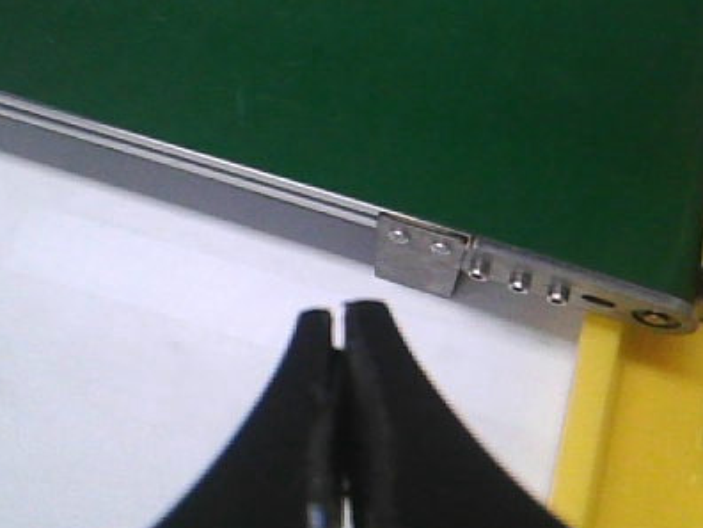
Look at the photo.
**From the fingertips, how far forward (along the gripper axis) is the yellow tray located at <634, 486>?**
6.6 inches

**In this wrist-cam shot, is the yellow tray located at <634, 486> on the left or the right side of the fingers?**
Right

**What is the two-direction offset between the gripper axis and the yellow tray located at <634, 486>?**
4.3 inches to the right, then 6.7 inches down

